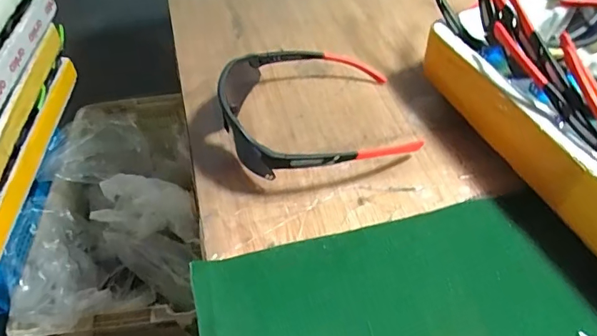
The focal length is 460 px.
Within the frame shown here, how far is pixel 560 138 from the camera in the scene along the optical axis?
340 mm

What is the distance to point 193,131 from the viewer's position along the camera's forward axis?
0.456 m

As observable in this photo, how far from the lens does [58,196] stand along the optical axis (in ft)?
3.293

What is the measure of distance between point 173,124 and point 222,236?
82.6 centimetres

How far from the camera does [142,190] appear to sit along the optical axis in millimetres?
1003

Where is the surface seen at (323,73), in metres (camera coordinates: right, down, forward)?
(0.028, -0.103, 0.507)

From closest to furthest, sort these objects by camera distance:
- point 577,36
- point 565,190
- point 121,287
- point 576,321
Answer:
point 576,321, point 565,190, point 577,36, point 121,287

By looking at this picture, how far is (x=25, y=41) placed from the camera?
2.739ft

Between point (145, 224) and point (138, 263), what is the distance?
8.1 centimetres

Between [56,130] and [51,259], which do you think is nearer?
[51,259]

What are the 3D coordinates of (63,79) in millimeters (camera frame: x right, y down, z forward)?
(-523, -197, 1031)

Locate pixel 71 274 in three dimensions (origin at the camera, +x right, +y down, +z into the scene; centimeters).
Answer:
(-42.1, 19.8, 85.8)

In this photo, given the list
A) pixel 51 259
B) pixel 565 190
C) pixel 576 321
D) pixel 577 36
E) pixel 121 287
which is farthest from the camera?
pixel 121 287

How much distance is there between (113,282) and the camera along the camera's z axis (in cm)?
95.6

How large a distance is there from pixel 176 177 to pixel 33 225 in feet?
1.004

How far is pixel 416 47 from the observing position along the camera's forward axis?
522 millimetres

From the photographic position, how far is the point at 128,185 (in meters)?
1.006

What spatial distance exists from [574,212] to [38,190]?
96.8 centimetres

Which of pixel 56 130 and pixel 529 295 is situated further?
pixel 56 130

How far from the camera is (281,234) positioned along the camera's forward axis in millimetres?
372

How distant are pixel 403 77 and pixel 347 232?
210 mm

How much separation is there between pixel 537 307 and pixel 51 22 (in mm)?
1029

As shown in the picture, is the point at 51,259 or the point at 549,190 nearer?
the point at 549,190
